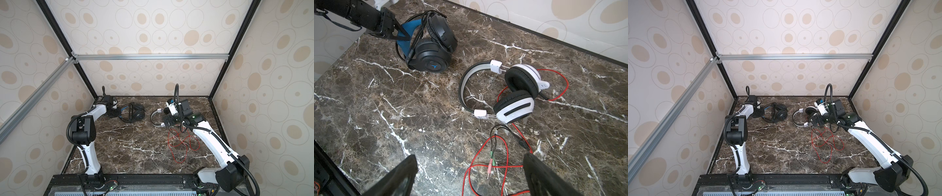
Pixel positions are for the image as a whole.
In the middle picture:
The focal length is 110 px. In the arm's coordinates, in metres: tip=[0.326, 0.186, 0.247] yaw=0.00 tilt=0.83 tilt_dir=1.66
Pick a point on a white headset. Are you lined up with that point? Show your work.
White headset: pixel (514, 95)
Spot straight below the gripper: (478, 145)
Offset right in the picture ≈ 0.089 m
Offset up in the picture ≈ 0.104 m
Picture right, in the arm's axes = (cos(yaw), sin(yaw)) = (cos(0.00), sin(0.00)) = (1.000, 0.000)
Picture up, in the arm's axes = (-sin(yaw), cos(yaw)) = (0.000, 1.000)
Move = offset right × picture right + offset up × picture up = 0.089 × (1.000, 0.000) + 0.104 × (0.000, 1.000) = (0.089, 0.104) m
Target = tip + move = (0.326, 0.186) + (0.089, 0.104) = (0.415, 0.290) m
Distance to move = √(0.089² + 0.104²) = 0.137 m
Lined up (within 0.02 m)? 0.137 ≥ 0.02, so no
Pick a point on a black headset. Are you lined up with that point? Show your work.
Black headset: pixel (433, 50)
Spot straight below the gripper: (478, 145)
Offset right in the picture ≈ -0.115 m
Offset up in the picture ≈ 0.236 m
Picture right, in the arm's axes = (cos(yaw), sin(yaw)) = (cos(0.00), sin(0.00)) = (1.000, 0.000)
Picture up, in the arm's axes = (-sin(yaw), cos(yaw)) = (0.000, 1.000)
Move = offset right × picture right + offset up × picture up = -0.115 × (1.000, 0.000) + 0.236 × (0.000, 1.000) = (-0.115, 0.236) m
Target = tip + move = (0.326, 0.186) + (-0.115, 0.236) = (0.211, 0.422) m
Distance to move = √((-0.115)² + 0.236²) = 0.263 m
Lined up (within 0.02 m)? 0.263 ≥ 0.02, so no
